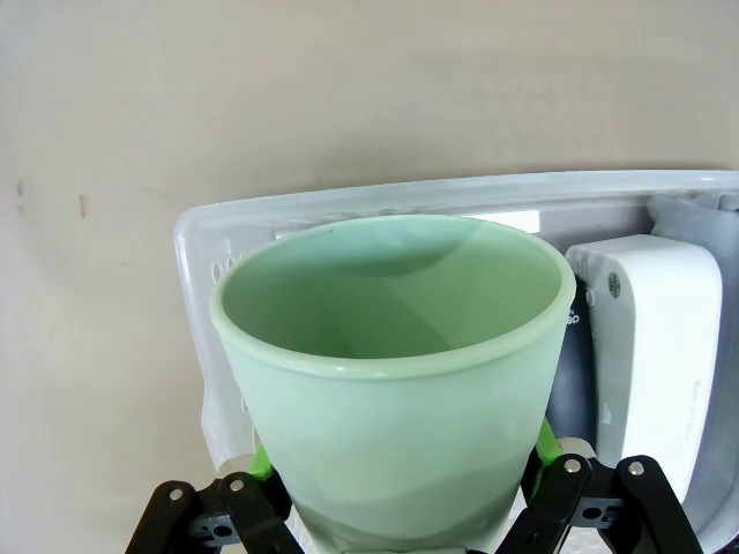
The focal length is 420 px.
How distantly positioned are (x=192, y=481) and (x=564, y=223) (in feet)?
0.851

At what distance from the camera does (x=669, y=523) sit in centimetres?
6.6

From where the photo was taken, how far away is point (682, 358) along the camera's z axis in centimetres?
12.7

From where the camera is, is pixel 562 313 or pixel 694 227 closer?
pixel 562 313

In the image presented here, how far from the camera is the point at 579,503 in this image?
8.5cm

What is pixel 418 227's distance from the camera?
123 mm

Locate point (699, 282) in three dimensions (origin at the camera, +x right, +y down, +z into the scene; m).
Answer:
(0.125, -0.001, 0.124)

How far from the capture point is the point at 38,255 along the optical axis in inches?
7.83

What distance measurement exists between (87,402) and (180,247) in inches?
5.00

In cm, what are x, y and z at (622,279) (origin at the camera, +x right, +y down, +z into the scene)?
(9.3, -0.1, 13.4)

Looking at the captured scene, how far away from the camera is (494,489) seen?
8.7 cm

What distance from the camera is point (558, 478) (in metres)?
0.089

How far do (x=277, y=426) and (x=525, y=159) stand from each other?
0.552 feet

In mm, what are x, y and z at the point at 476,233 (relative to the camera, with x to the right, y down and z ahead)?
(30, -14, 116)

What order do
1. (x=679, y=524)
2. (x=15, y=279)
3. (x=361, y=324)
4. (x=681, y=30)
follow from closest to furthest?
(x=679, y=524)
(x=361, y=324)
(x=681, y=30)
(x=15, y=279)

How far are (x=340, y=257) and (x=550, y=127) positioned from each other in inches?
5.29

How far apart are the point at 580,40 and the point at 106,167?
26.2 centimetres

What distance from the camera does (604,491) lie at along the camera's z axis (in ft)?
0.278

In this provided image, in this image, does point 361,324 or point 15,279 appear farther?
point 15,279

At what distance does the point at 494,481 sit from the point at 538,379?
2.8 cm

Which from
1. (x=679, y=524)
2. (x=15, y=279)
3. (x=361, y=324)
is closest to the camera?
(x=679, y=524)

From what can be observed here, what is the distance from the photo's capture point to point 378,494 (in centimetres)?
7.8

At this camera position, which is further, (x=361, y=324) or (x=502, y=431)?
(x=361, y=324)
